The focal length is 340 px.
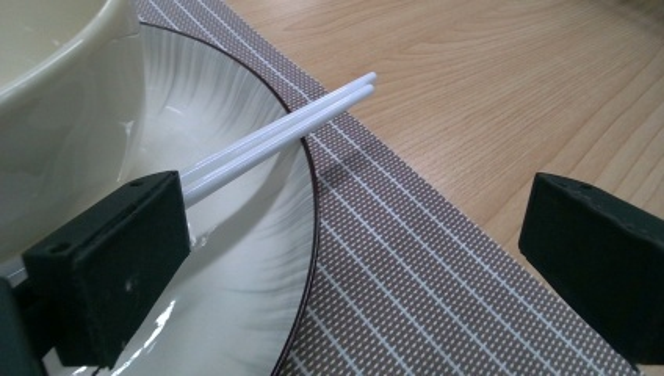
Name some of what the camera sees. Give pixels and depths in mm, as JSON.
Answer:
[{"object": "ribbed white plate", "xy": [259, 259], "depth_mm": 111}]

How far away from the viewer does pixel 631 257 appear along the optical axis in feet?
0.200

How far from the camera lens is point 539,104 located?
0.640 feet

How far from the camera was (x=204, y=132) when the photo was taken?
0.465ft

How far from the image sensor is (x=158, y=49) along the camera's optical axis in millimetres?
143

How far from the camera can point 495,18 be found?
24.7 centimetres

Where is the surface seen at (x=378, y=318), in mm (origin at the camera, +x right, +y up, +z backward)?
(16, -45, -116)

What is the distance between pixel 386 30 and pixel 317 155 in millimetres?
118

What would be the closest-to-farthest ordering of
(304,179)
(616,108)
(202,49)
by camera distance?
(304,179) → (202,49) → (616,108)

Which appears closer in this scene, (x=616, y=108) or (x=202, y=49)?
(x=202, y=49)

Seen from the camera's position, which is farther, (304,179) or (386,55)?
(386,55)

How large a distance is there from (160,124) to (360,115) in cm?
9.3

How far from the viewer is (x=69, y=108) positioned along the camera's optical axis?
6.7cm

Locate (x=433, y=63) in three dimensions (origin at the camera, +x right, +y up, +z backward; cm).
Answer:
(6.1, 7.6, -20.5)

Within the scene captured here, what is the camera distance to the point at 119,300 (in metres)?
0.061

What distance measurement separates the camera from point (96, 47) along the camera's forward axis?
0.068 metres

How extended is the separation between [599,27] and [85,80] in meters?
0.333

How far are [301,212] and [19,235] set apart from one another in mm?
67
